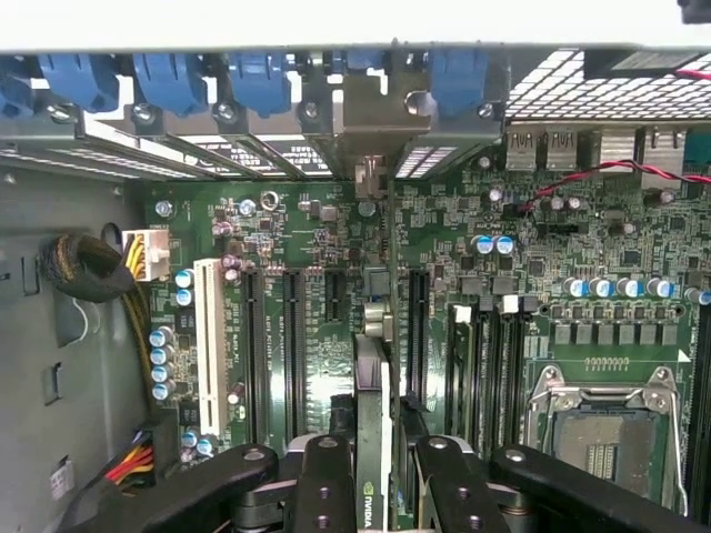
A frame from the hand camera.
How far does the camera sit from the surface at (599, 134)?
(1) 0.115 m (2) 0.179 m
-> (2)
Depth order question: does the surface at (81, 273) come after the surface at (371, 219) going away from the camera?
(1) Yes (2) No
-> (2)
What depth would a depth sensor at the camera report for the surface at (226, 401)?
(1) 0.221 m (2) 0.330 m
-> (1)
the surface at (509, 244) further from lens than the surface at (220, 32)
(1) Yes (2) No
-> (1)
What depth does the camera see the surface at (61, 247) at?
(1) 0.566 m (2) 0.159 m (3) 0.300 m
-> (2)
